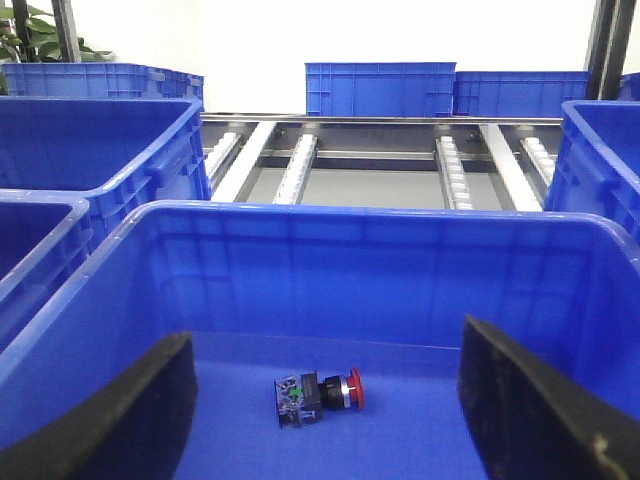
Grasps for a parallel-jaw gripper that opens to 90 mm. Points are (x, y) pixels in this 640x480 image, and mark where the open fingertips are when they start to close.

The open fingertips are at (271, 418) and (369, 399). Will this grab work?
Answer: Yes

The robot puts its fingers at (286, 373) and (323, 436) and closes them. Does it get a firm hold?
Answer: Yes

